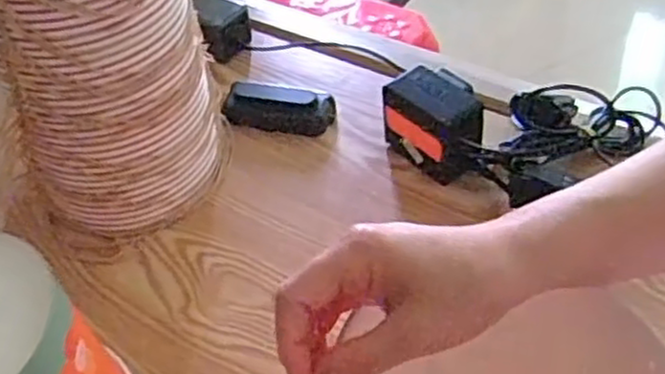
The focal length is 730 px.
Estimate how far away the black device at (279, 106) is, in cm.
70.2
